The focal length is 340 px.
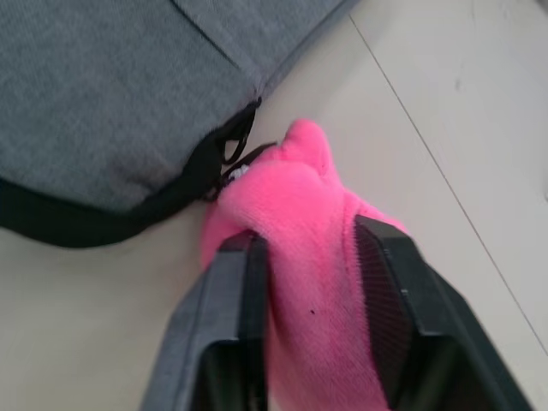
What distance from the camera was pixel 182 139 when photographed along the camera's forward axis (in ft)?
0.360

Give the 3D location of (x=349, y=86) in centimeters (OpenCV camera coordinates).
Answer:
(4.8, -7.2, 21.1)

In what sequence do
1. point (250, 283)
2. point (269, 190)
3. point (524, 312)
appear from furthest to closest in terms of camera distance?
point (524, 312) → point (269, 190) → point (250, 283)

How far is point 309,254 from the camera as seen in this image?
0.085 m

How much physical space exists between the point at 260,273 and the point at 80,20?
96 mm

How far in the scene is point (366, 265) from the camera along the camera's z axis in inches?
3.13

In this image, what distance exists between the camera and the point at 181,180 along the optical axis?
0.113 metres

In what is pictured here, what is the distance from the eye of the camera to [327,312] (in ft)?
0.266

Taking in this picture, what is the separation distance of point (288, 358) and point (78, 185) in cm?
7.3

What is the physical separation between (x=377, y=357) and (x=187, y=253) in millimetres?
83

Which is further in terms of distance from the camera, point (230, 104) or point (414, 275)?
point (230, 104)

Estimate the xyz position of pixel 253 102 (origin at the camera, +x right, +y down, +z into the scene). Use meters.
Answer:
(-0.008, -0.040, 0.134)

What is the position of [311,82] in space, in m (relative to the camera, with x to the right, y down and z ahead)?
(0.022, -0.070, 0.196)

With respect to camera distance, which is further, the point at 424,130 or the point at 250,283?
the point at 424,130

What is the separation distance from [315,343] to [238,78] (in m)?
0.095

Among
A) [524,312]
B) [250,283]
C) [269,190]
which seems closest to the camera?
[250,283]

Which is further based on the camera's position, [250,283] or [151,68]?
[151,68]

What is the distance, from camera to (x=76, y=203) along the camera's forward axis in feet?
0.313

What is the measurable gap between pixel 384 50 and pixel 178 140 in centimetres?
19.1

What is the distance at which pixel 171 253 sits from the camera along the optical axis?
0.426 feet

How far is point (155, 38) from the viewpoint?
0.113 m

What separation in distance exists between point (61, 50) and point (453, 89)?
26.6 cm

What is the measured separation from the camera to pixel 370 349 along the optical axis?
0.077m
